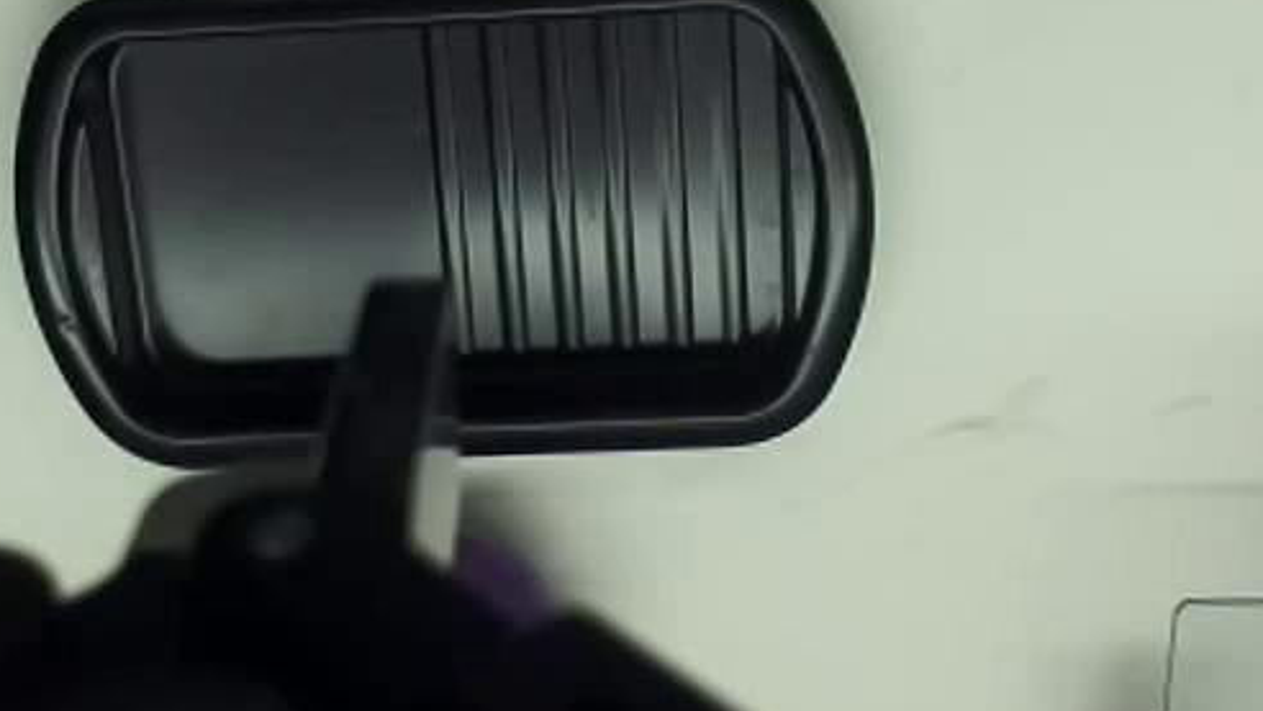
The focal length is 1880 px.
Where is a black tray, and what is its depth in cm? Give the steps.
Pixel: (558, 137)
Opposite edges: (21, 231), (870, 196)
Size in the image = sqrt((870 - 21)^2 + (231 - 196)^2) = 850 px
Physical size: about 26.1 cm
Depth = focal length * physical size / size in the image = 1880 * 26.1 / 850 = 57.7 cm
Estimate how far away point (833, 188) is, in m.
0.565
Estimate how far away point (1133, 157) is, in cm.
57.6
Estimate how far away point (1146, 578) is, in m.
0.615
